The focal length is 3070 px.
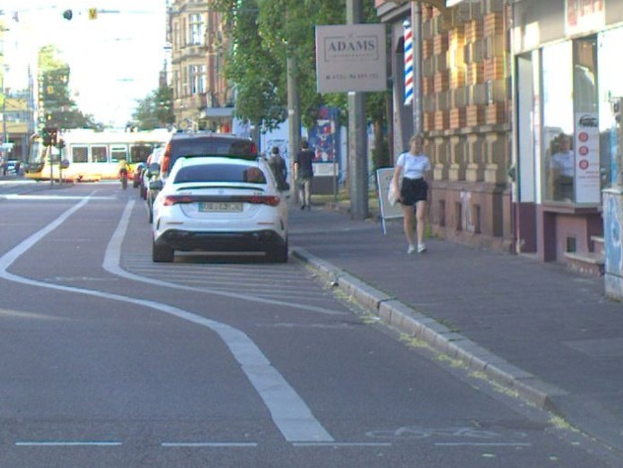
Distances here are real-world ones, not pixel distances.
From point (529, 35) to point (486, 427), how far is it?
2554 centimetres

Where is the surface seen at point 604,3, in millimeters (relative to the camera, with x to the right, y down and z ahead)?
(3243, -2541, 34110)

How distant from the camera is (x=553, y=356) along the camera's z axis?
21545 mm

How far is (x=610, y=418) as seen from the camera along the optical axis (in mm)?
17205

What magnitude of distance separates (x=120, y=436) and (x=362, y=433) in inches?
52.1

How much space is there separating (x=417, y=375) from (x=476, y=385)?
1.10 m

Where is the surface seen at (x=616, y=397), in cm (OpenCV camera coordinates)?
(177, 94, 1796)

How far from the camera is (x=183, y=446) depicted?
51.3 feet

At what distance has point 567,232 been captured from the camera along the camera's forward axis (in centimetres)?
3751

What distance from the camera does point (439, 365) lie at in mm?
22299

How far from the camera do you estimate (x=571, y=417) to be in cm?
1765

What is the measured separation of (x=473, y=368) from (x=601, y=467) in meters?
7.48

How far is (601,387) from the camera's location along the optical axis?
18.8 meters

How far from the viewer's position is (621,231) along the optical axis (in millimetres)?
34706

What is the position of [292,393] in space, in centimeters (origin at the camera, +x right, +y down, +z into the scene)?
(-12, 98, 1921)

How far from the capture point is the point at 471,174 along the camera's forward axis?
4935 cm
